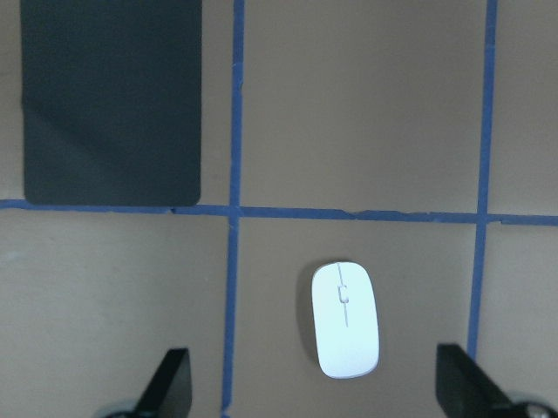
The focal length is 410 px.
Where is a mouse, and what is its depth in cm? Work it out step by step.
Location: (343, 302)
Endpoints: (339, 261), (352, 377)
Size in pixels = √((352 - 339)² + (377 - 261)²) = 117 px
True size ≈ 10.9 cm
Distance from the camera = focal length × true size / size in pixels = 410 × 10.9 / 117 = 38.2 cm
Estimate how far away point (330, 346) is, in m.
0.372
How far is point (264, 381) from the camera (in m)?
0.397
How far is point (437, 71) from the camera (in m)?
0.380
